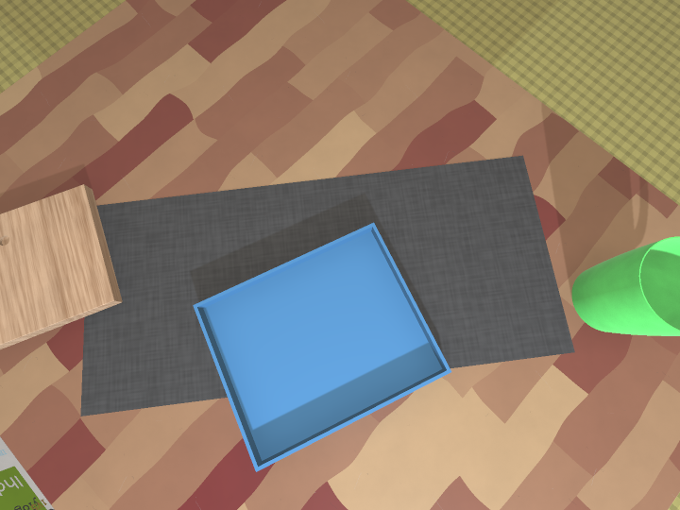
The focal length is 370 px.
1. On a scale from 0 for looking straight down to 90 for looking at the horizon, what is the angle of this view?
13 degrees
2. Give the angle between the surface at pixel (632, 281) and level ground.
90 degrees
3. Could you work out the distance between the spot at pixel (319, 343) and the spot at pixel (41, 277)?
0.356 m
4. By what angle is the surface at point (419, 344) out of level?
0 degrees
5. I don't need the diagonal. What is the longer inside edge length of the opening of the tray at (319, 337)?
0.235 m
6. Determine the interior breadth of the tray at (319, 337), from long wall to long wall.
0.192 m
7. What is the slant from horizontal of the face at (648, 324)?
89 degrees
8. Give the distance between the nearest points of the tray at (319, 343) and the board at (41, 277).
0.100 m
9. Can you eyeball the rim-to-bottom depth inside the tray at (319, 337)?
0.020 m
